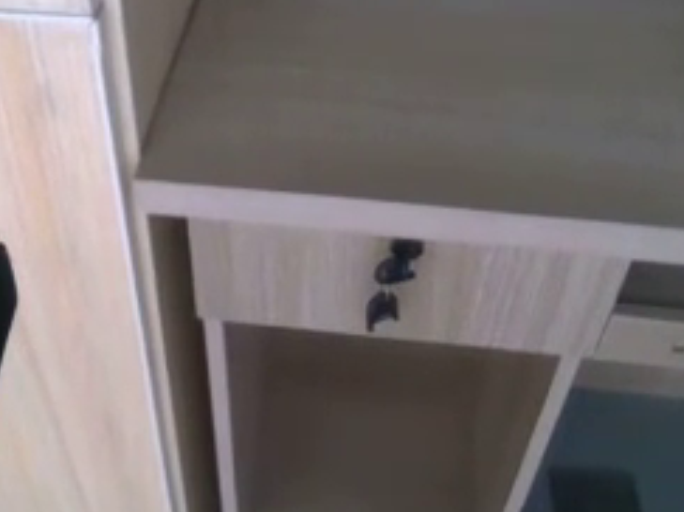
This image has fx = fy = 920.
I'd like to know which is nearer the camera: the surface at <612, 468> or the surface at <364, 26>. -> the surface at <364, 26>
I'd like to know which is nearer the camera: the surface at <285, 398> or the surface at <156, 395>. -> the surface at <156, 395>
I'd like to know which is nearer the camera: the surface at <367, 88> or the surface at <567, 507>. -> the surface at <367, 88>
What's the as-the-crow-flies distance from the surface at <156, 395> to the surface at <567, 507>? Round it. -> approx. 64 centimetres
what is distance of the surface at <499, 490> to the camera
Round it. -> approx. 88 centimetres
